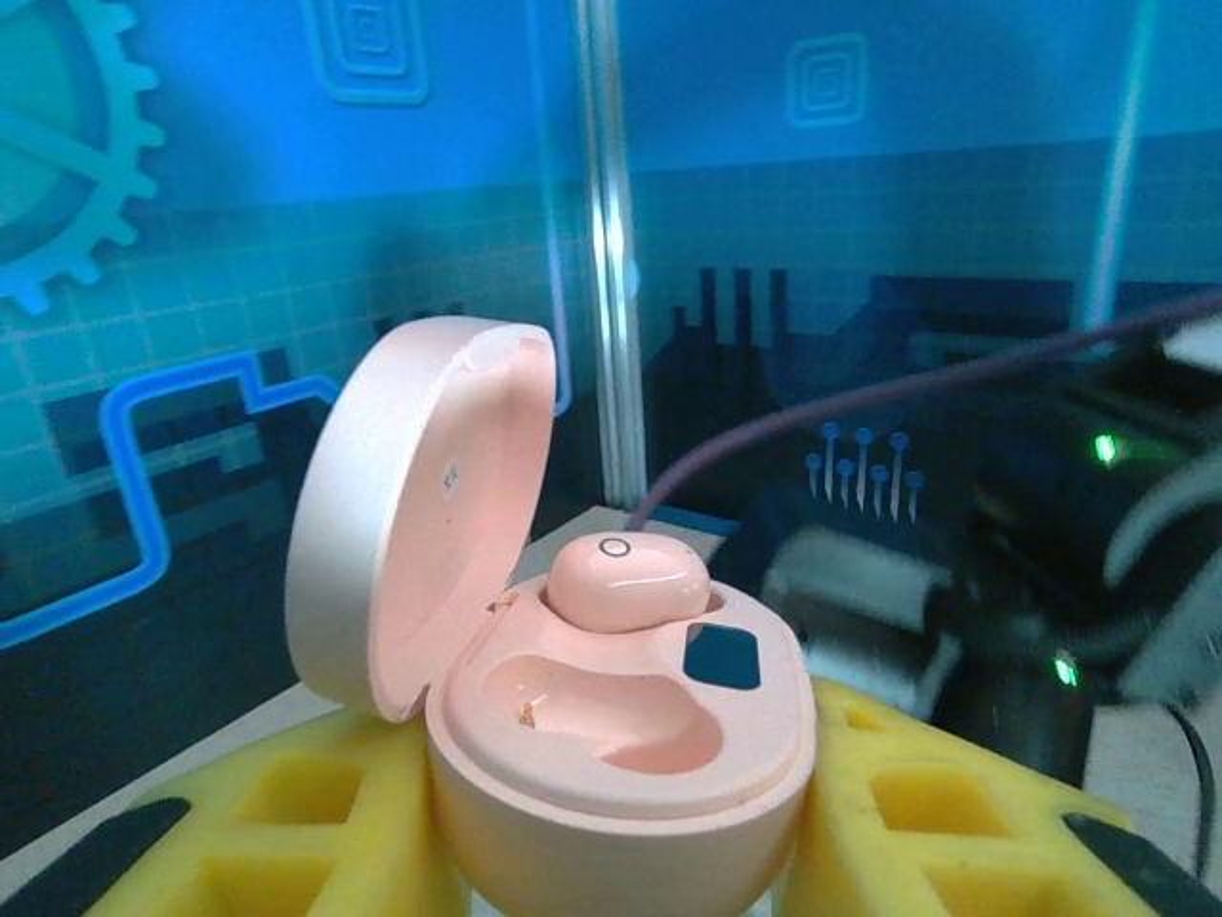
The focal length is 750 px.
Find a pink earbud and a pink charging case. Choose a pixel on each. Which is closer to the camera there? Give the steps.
Pink earbud: at (625, 581), depth ≈ 8.9 cm
Pink charging case: at (613, 782), depth ≈ 6.0 cm
Comparison: 6.0 < 8.9
Closer: pink charging case
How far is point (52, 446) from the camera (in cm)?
48.9
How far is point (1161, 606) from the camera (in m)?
0.18
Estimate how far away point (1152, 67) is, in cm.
54.9
